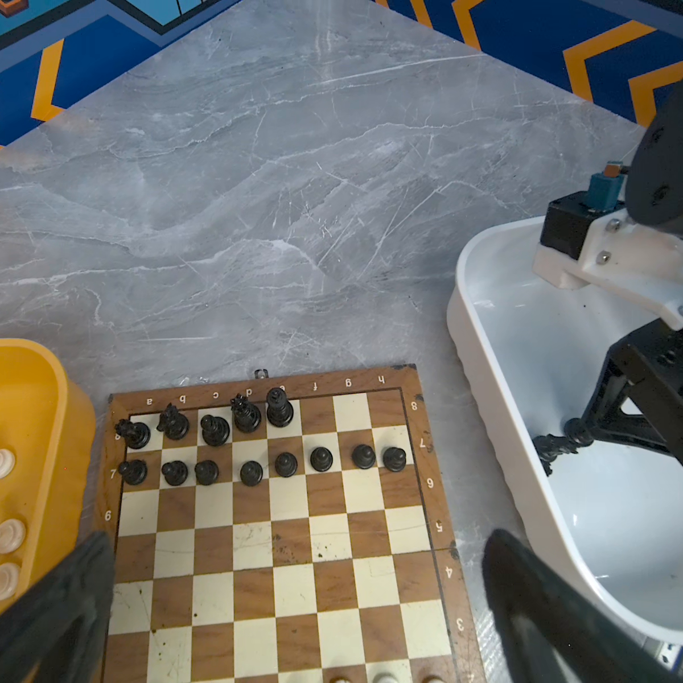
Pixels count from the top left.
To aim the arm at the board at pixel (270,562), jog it two centimetres to the left and fourteen centimetres down.
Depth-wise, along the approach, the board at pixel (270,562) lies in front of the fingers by ten centimetres.
